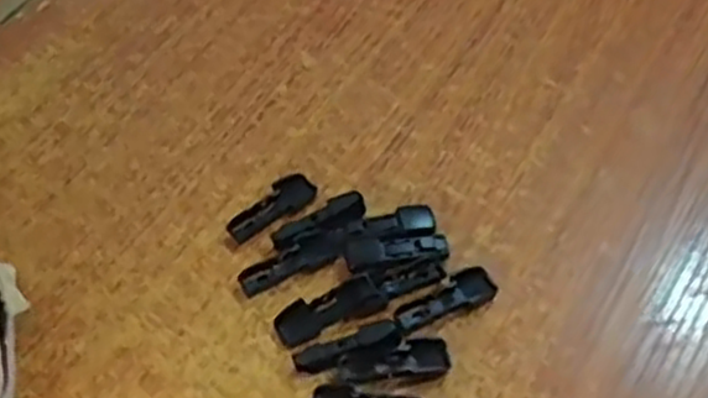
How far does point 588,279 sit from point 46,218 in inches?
11.29

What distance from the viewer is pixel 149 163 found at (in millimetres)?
504

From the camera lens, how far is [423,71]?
0.533 m

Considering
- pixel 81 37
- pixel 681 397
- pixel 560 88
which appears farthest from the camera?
pixel 81 37

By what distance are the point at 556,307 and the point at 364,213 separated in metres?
0.109

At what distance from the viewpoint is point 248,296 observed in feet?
1.468

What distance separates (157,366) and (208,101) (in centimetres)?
16.9

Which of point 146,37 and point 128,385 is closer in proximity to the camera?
point 128,385

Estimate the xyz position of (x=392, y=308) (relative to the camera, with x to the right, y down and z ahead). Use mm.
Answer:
(19, 54, 439)

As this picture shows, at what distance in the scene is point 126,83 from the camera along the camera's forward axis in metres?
0.542

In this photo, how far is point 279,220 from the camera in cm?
46.9

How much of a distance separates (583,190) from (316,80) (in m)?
0.170

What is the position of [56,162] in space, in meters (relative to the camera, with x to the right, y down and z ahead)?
(-0.168, -0.021, 0.507)

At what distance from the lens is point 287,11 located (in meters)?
0.571

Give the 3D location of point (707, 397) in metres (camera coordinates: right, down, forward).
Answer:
(0.159, 0.090, 0.404)

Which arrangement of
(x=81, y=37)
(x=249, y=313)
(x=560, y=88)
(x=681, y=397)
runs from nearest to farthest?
(x=681, y=397), (x=249, y=313), (x=560, y=88), (x=81, y=37)

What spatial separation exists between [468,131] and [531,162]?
0.041 meters

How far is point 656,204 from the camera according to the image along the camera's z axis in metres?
0.472

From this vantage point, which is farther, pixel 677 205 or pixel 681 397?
pixel 677 205

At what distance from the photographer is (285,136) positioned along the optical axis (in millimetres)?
511

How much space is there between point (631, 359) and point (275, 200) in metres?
0.195

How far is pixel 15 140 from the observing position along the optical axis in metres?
0.519

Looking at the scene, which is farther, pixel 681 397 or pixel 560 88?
pixel 560 88
